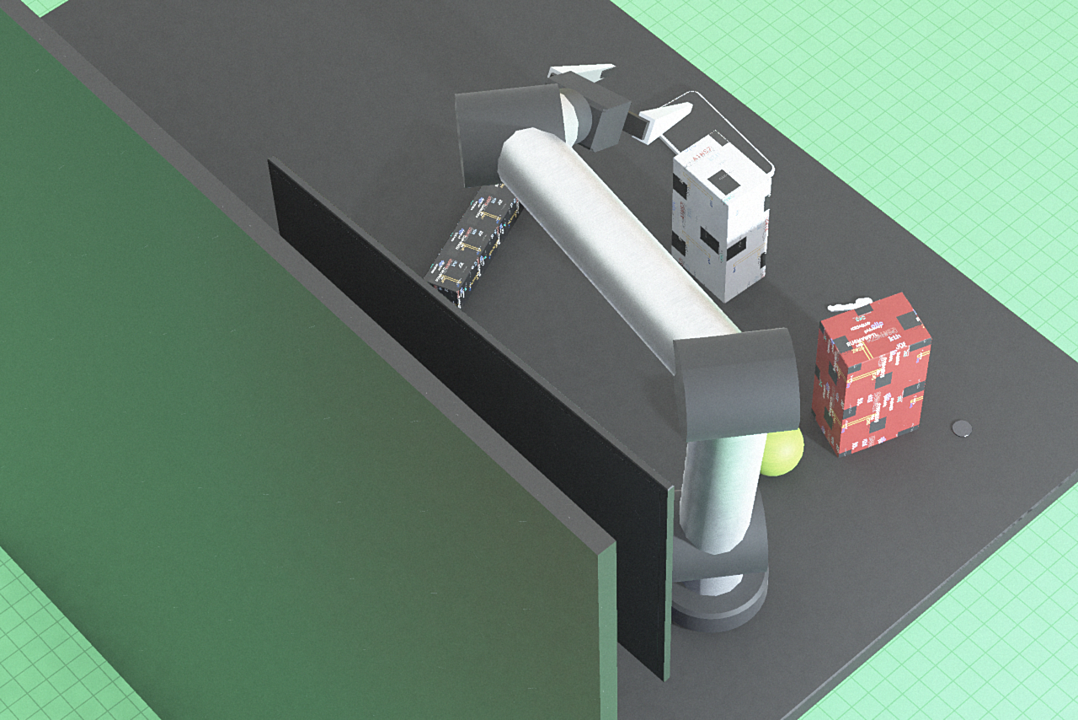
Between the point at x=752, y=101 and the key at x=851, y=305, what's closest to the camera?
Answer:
The key at x=851, y=305.
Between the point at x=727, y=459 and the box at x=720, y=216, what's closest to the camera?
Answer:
The point at x=727, y=459.
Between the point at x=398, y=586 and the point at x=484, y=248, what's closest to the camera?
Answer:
The point at x=398, y=586.
